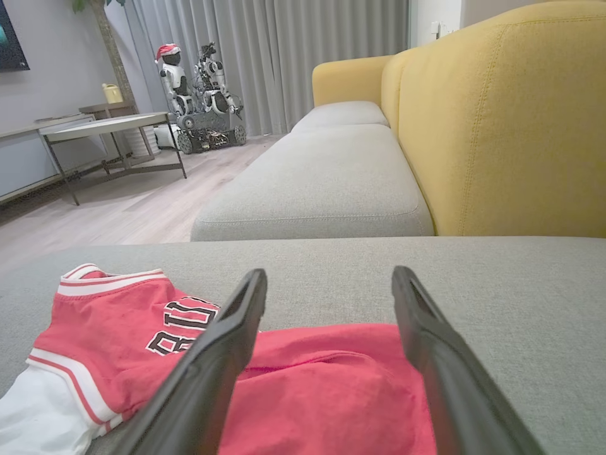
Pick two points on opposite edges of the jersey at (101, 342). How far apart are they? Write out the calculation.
Actual span ≈ 13.9 cm
Endpoints: (68, 384), (160, 270)
Span in pixels = sqrt((160 - 68)^2 + (384 - 270)^2) = 146 px
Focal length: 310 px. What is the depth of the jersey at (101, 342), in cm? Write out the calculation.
Distance = focal length * actual span / span in pixels = 310 * 13.9 / 146 = 29.5 cm
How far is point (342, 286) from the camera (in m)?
0.36
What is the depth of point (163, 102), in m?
3.66
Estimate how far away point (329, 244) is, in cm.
47.6
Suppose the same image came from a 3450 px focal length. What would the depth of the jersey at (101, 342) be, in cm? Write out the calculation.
Distance = focal length * actual span / span in pixels = 3450 * 13.9 / 146 = 328.5 cm
